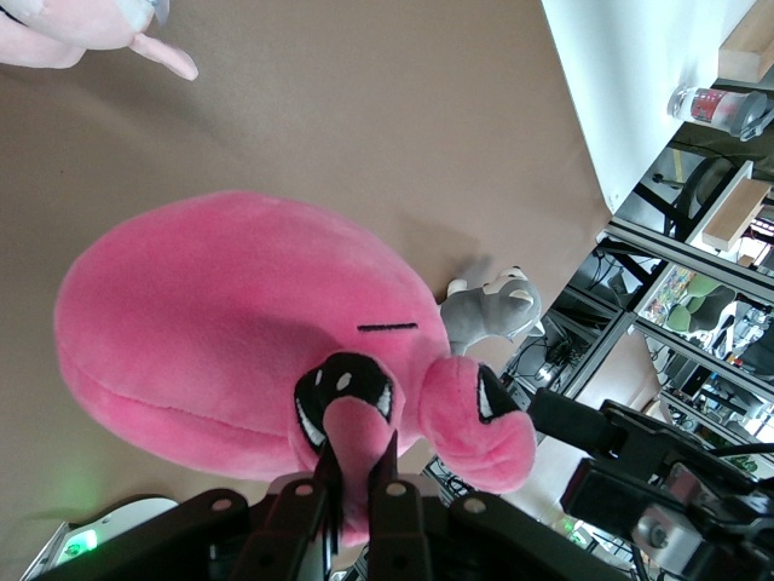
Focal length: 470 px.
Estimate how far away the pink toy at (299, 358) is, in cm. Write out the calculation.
Physical size ~ 20.7 cm
Endpoints: (78, 257), (532, 464)
Apparent size = sqrt((532 - 78)**2 + (464 - 257)**2) = 499 px
Depth = focal length * physical size / apparent size = 470 * 20.7 / 499 = 19.5 cm
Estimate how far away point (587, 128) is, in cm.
91.3
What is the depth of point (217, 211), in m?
0.229
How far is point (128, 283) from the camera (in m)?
0.192
